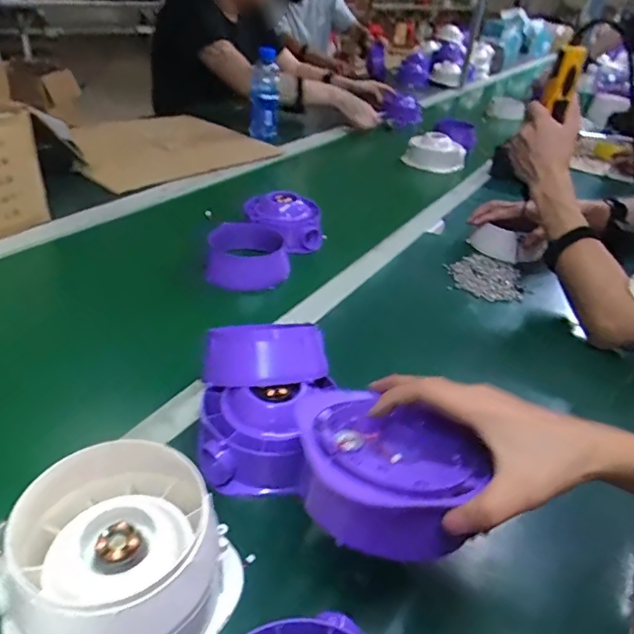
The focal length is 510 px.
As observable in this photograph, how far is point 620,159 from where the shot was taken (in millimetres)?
1295

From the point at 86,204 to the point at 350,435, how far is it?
0.84 meters

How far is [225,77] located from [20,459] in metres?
1.10

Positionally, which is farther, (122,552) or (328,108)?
(328,108)

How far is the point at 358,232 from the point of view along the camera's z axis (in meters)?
1.59

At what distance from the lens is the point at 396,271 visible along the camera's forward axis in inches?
30.03

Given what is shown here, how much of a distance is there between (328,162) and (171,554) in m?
1.35

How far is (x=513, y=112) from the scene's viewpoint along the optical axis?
1.58m

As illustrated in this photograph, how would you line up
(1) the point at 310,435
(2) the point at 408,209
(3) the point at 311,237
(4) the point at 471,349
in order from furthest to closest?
1. (2) the point at 408,209
2. (3) the point at 311,237
3. (4) the point at 471,349
4. (1) the point at 310,435

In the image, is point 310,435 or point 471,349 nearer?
point 310,435

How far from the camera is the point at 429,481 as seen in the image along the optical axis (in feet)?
1.09

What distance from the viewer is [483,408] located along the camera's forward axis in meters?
0.35

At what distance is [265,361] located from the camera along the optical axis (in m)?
0.47

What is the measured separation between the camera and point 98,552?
1.069 ft

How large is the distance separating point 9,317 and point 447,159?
1054 mm

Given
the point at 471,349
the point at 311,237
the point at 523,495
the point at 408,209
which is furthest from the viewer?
the point at 408,209

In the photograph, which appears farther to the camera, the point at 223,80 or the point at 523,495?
the point at 223,80

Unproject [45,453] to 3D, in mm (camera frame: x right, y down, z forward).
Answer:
(-600, 302, 1134)

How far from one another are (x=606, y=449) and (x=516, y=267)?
1.769 ft

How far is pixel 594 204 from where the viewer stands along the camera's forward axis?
86.4cm

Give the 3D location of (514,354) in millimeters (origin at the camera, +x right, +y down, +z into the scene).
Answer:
(269, 52, 699)

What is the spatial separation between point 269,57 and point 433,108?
2.607ft

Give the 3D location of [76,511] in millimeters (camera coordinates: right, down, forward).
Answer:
(-175, 141, 372)
